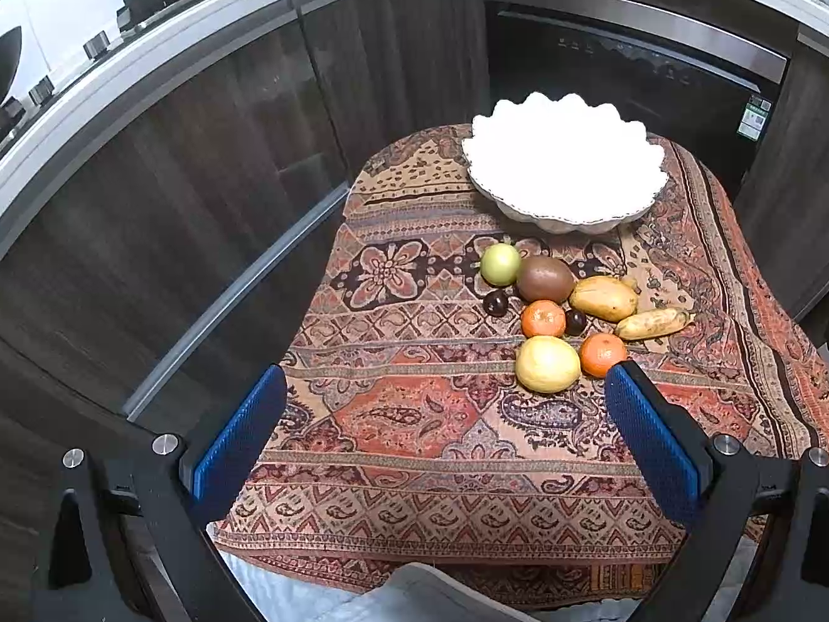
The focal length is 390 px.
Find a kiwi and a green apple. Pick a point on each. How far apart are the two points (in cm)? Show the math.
Kiwi: pixel (545, 279), depth ≈ 39.1 cm
Green apple: pixel (501, 263), depth ≈ 42.1 cm
Difference across the image ≈ 4.5 cm
Depth difference = 42.1 - 39.1 = 3.0 cm
Distance = √(difference across the image² + depth difference²) = √(4.5² + 3.0²) = 5.4 cm
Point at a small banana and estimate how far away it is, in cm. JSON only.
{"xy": [652, 324], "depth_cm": 36.1}
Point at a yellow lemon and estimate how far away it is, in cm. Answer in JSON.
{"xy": [546, 364], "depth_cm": 33.2}
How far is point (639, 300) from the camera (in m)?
0.41
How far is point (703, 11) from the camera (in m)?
0.42
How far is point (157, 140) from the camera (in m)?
0.35
